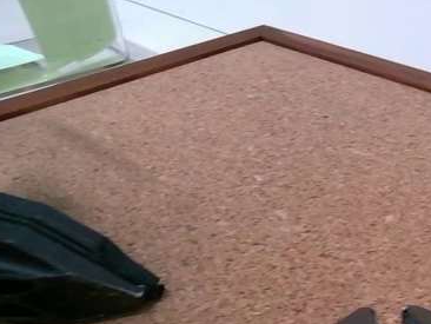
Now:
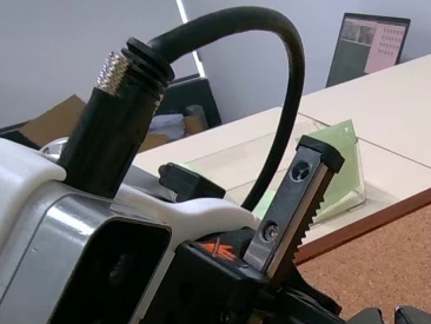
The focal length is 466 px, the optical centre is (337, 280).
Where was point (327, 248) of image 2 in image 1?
[51, 100]
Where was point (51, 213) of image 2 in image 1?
out of view
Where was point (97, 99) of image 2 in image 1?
moved
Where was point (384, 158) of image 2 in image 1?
[163, 21]
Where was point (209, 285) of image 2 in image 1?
out of view
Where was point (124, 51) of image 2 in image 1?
moved
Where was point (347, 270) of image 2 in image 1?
[78, 125]
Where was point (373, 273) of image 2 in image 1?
[115, 127]
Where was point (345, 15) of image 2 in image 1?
out of view
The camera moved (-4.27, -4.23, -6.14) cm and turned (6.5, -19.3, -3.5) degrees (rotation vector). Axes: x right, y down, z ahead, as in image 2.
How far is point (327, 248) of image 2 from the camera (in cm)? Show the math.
Same point in image 1: (51, 100)
Lens distortion: small
Without the rotation = (51, 100) rotated by (-6.5, 19.3, 3.5) degrees = (250, 167)
Disparity in y = 167 − 248 = -81 px
Pixels from centre = 167 − 280 = -113 px
Depth = (focal length × move down − pixels from centre × move ahead) ÷ disparity = (466 × (-4.23) − (-113) × (-6.14)) ÷ (-81) = (-1971.18 − 693.82) ÷ (-81) = -2665 ÷ (-81) = 32.9 cm
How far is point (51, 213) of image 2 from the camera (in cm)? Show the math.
Same point in image 1: out of view, so can't triangulate
Depth by eye ≈ 8.6 cm
